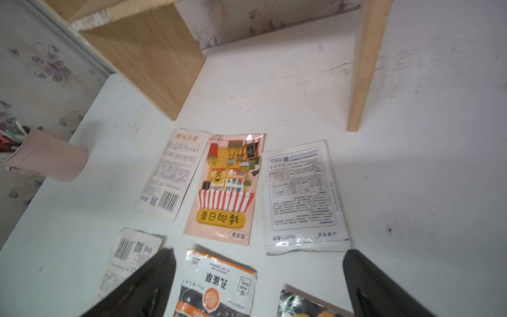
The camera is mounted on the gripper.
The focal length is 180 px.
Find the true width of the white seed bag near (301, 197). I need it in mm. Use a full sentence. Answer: The real-world width of the white seed bag near (301, 197) is close to 106 millimeters.
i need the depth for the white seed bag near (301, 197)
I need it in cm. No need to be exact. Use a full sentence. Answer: The distance between the lens and the white seed bag near (301, 197) is 26 centimeters.
